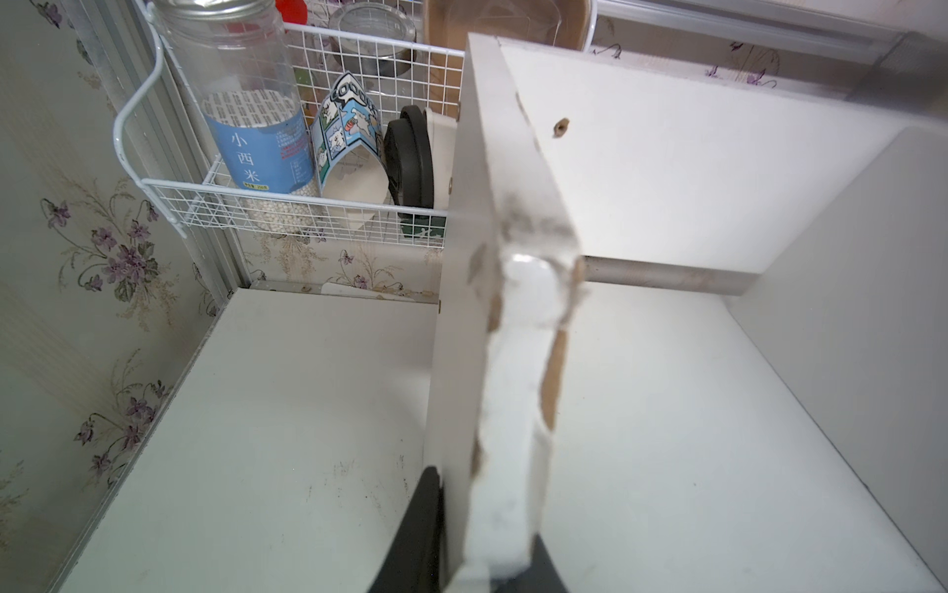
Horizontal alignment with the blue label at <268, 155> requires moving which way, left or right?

left

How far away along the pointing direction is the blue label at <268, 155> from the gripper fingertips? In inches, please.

7.0 in

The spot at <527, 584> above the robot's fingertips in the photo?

no

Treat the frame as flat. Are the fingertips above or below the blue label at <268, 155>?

below

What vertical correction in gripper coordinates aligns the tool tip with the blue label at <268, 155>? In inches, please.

up 2.5 in

